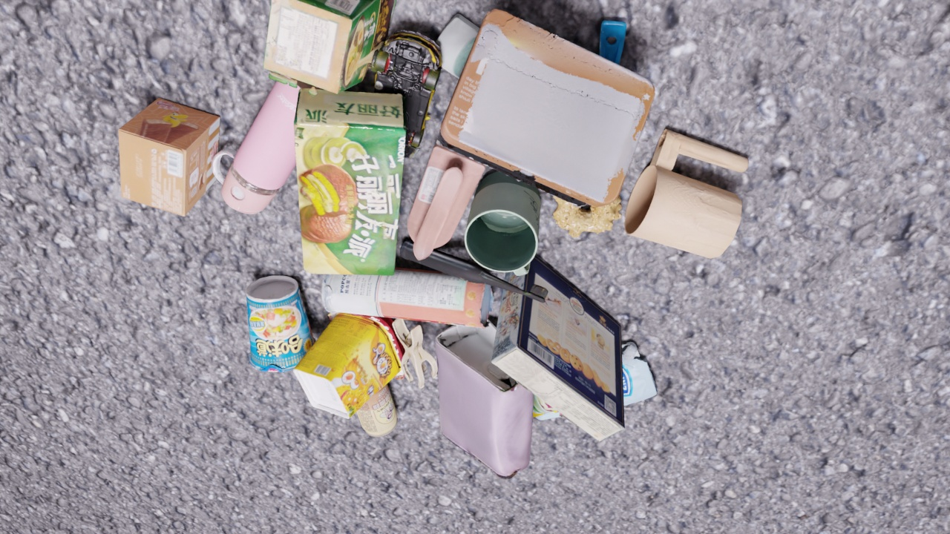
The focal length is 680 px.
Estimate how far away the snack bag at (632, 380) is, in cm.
98.4
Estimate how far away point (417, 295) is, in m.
0.85
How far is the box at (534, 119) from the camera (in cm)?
65.7
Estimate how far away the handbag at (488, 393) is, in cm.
95.2
